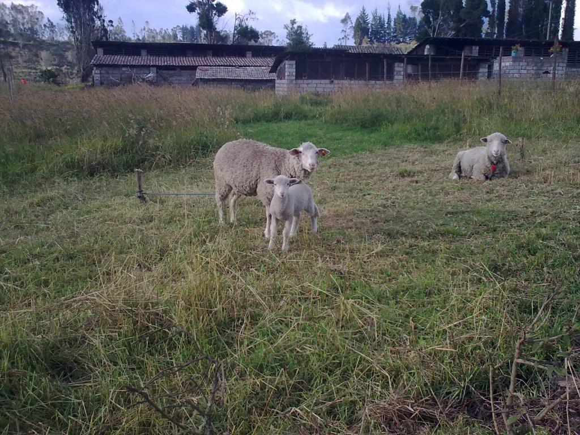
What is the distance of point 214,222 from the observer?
17.3 ft

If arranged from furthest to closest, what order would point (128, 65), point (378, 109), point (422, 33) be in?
point (422, 33) → point (128, 65) → point (378, 109)

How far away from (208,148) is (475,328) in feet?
24.2

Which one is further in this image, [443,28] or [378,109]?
[443,28]

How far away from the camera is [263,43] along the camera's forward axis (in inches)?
2842

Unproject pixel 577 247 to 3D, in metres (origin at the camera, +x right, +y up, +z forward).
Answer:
(2.48, -0.26, 3.87)

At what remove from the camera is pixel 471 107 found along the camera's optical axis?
10.8m

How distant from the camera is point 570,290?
127 inches

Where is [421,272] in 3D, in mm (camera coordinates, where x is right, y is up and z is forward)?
(1066, -449, 3650)

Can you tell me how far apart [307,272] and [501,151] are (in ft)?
14.5

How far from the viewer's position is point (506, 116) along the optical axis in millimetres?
10195

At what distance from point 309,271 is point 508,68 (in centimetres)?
2744

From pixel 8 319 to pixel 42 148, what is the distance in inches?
243

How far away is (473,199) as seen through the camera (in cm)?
574

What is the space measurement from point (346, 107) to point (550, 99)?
4.96 meters

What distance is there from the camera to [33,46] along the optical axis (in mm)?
60344

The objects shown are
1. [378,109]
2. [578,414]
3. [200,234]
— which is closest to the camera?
[578,414]

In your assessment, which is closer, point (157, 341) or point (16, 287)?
point (157, 341)

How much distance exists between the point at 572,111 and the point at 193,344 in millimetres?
10270

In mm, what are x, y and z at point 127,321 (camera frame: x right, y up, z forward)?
(-1072, -684, 2957)

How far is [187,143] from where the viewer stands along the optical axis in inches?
357

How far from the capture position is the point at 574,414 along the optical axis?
7.17ft

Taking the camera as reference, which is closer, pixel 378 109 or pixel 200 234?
pixel 200 234
